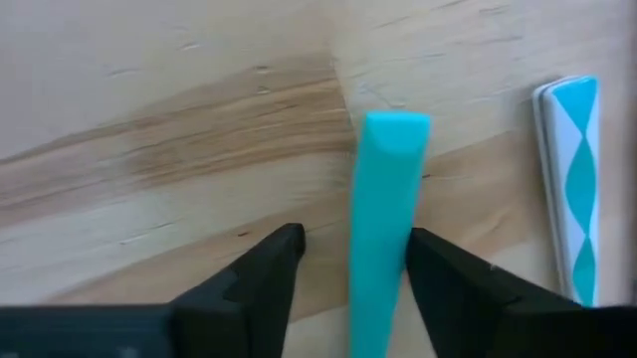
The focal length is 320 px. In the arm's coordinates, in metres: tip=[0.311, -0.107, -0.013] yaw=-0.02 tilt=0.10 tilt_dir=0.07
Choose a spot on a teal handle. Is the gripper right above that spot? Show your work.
Teal handle: at (383, 219)
Where the gripper would land: (351, 238)
Offset right in the picture ~ 0.009 m
Offset up in the picture ~ 0.010 m
Picture right, in the arm's axes = (cos(yaw), sin(yaw)) = (cos(-0.02), sin(-0.02)) = (1.000, -0.020)
Picture up, in the arm's axes = (-sin(yaw), cos(yaw)) = (0.020, 1.000)
Move = offset right * picture right + offset up * picture up = 0.009 * (1.000, -0.020) + 0.010 * (0.020, 1.000) = (0.009, 0.010) m
Target = tip + move = (0.311, -0.107) + (0.009, 0.010) = (0.320, -0.097) m
Distance to move = sqrt(0.009**2 + 0.010**2) = 0.013 m
Lined up (within 0.02 m)? 0.013 < 0.02, so yes
